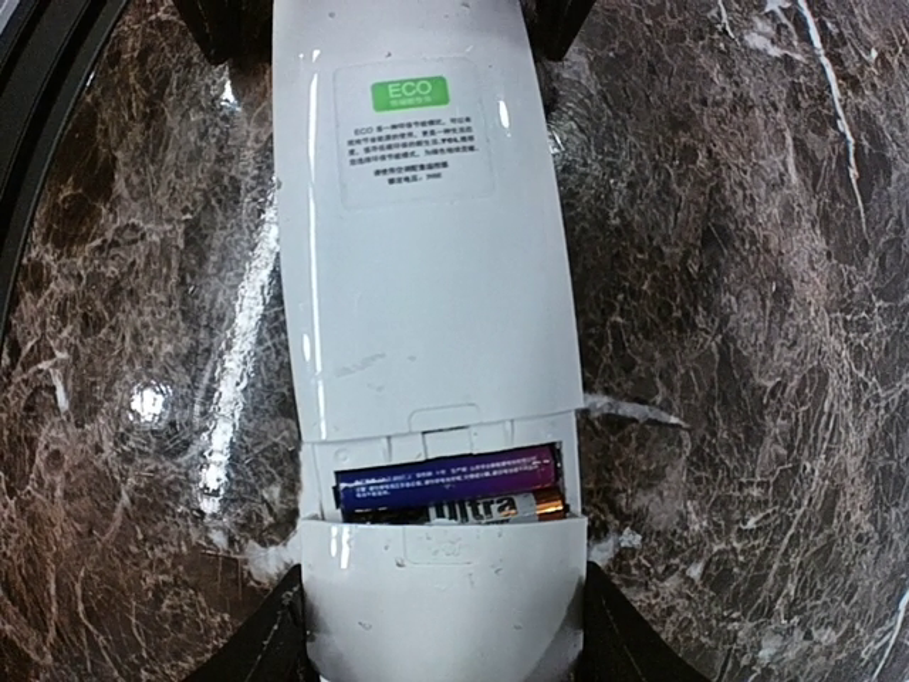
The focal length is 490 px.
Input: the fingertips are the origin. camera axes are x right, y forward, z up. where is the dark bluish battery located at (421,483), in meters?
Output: [-0.004, -0.006, 0.026]
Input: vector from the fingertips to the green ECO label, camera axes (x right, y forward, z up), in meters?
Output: [-0.006, -0.007, 0.101]
